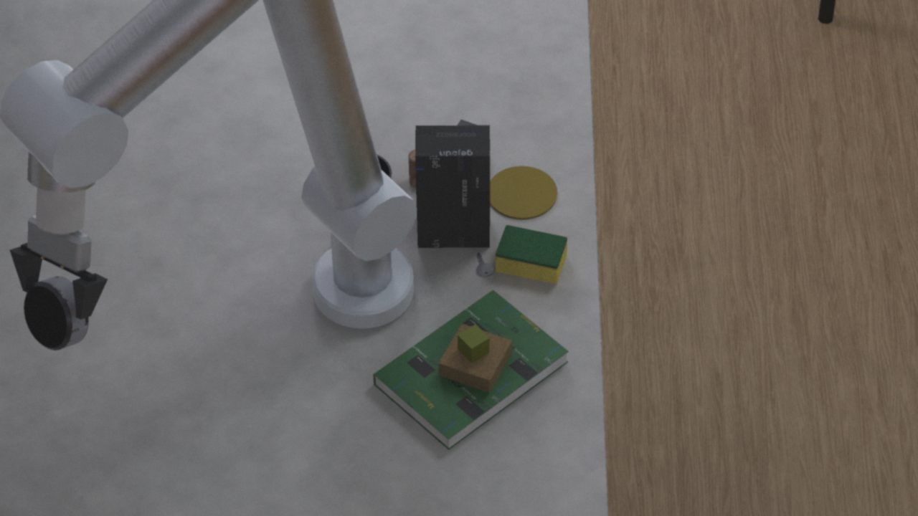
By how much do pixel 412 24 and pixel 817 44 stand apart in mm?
1157

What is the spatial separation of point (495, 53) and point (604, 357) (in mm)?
676

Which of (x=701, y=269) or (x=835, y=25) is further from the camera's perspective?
(x=835, y=25)

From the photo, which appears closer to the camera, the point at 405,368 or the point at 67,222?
the point at 67,222

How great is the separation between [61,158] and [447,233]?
0.738 m

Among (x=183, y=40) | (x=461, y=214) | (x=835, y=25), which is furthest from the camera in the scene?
(x=835, y=25)

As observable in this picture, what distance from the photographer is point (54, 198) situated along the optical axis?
2987mm

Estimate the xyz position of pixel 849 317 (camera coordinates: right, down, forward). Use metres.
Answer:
(0.654, 0.100, 4.295)

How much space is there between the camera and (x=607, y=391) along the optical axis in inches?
165.15

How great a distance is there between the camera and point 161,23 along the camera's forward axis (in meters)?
2.917

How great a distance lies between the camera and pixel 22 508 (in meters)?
3.251

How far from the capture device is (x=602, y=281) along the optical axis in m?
4.352

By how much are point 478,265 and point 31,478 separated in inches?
26.60

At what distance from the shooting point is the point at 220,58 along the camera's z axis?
378.8 cm

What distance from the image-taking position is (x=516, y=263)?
348.1cm

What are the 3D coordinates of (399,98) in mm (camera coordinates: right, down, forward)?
(-86, -232, 3730)

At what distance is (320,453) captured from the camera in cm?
330.5
